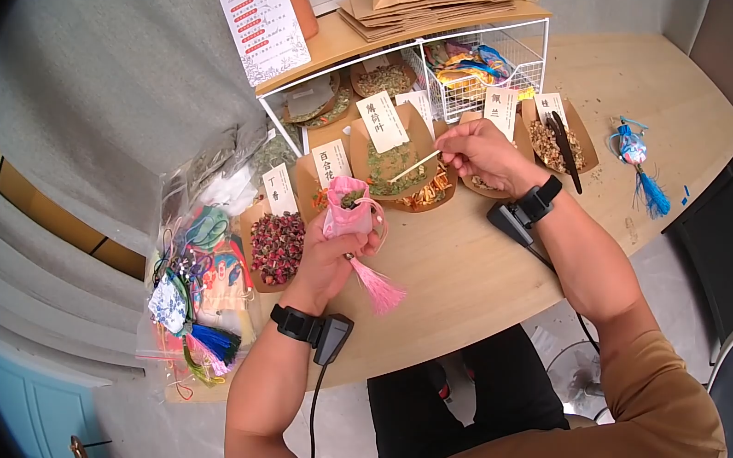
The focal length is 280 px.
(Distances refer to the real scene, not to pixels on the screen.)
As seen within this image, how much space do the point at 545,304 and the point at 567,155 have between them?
0.233 metres

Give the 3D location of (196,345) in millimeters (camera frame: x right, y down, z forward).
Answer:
(-275, 187, 365)

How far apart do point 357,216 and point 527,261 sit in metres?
0.240

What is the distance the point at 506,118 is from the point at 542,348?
89.1 centimetres

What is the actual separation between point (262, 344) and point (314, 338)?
0.219 ft

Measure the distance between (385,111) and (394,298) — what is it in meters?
0.294

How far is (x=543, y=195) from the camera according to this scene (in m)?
0.282

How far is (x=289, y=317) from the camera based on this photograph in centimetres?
32.4

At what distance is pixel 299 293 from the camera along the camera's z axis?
0.328m

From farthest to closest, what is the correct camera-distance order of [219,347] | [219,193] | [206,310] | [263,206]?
[219,193] → [263,206] → [206,310] → [219,347]

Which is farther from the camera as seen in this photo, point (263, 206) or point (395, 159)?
point (263, 206)

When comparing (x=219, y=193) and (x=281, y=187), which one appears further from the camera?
(x=219, y=193)

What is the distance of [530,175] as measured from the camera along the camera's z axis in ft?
0.924

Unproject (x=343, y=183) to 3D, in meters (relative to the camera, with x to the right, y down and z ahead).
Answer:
(-0.029, -0.055, 0.343)

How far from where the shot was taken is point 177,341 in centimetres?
38.1

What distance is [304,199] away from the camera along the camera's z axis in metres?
0.443

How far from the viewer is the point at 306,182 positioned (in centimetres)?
45.6

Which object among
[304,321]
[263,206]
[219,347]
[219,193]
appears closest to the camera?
[304,321]

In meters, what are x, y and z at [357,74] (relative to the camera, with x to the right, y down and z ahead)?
(-0.026, -0.337, 0.552)

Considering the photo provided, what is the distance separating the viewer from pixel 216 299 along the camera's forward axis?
40.6cm

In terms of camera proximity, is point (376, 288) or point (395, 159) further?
point (395, 159)

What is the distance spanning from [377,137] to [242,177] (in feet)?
0.961

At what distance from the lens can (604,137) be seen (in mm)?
370
